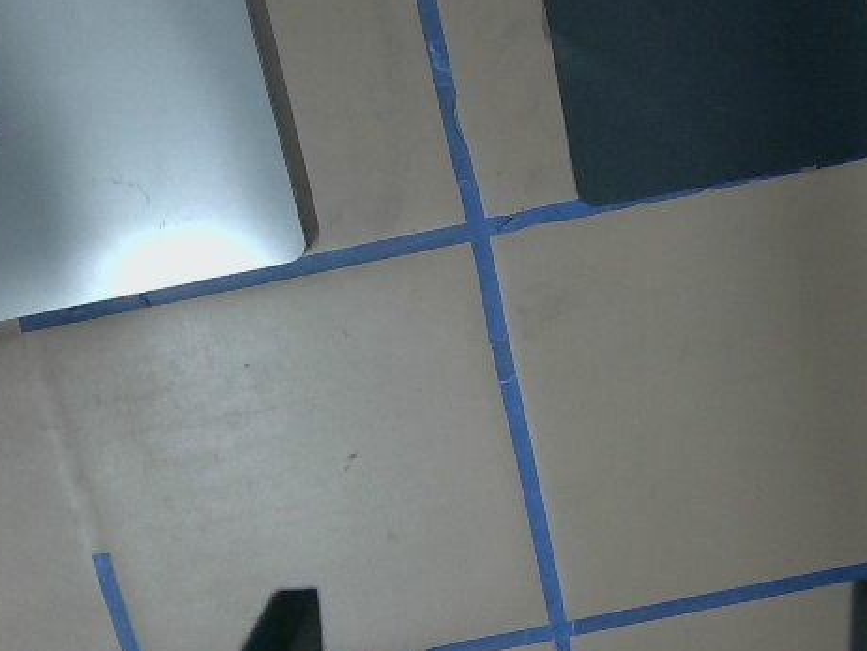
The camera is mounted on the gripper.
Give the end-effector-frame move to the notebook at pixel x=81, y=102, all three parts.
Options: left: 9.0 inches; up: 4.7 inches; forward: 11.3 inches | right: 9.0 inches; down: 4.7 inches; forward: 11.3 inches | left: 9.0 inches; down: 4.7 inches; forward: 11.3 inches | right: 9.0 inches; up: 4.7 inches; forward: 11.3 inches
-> left: 9.0 inches; up: 4.7 inches; forward: 11.3 inches
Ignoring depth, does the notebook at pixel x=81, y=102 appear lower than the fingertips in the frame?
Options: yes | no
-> no
